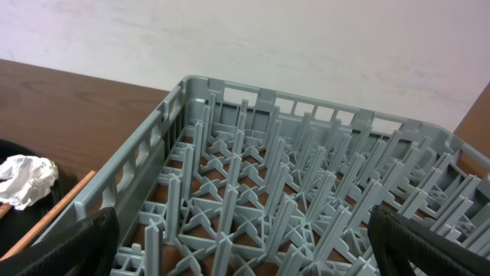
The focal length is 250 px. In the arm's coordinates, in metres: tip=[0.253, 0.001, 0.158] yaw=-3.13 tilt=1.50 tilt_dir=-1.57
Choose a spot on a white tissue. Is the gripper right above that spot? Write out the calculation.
White tissue: pixel (27, 172)
Going straight down, the gripper lands: below the picture
Error right in the picture ≈ -0.214 m
Error up in the picture ≈ 0.144 m
Picture right, in the arm's axes = (cos(yaw), sin(yaw)) = (cos(-3.13), sin(-3.13)) = (-1.000, -0.012)
Picture up, in the arm's axes = (-sin(yaw), cos(yaw)) = (0.012, -1.000)
Move = error right × picture right + error up × picture up = -0.214 × (-1.000, -0.012) + 0.144 × (0.012, -1.000) = (0.216, -0.141) m
Target = tip + move = (0.253, 0.001) + (0.216, -0.141) = (0.469, -0.140) m
Distance to move = √(0.216² + (-0.141)²) = 0.258 m
Lined up (within 0.02 m)? 0.258 ≥ 0.02, so no
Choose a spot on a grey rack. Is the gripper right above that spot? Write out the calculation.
Grey rack: pixel (246, 192)
Going straight down, the gripper lands: below the picture
Error right in the picture ≈ 0.025 m
Error up in the picture ≈ 0.183 m
Picture right, in the arm's axes = (cos(yaw), sin(yaw)) = (cos(-3.13), sin(-3.13)) = (-1.000, -0.012)
Picture up, in the arm's axes = (-sin(yaw), cos(yaw)) = (0.012, -1.000)
Move = error right × picture right + error up × picture up = 0.025 × (-1.000, -0.012) + 0.183 × (0.012, -1.000) = (-0.023, -0.183) m
Target = tip + move = (0.253, 0.001) + (-0.023, -0.183) = (0.230, -0.182) m
Distance to move = √((-0.023)² + (-0.183)²) = 0.184 m
Lined up (within 0.02 m)? 0.184 ≥ 0.02, so no
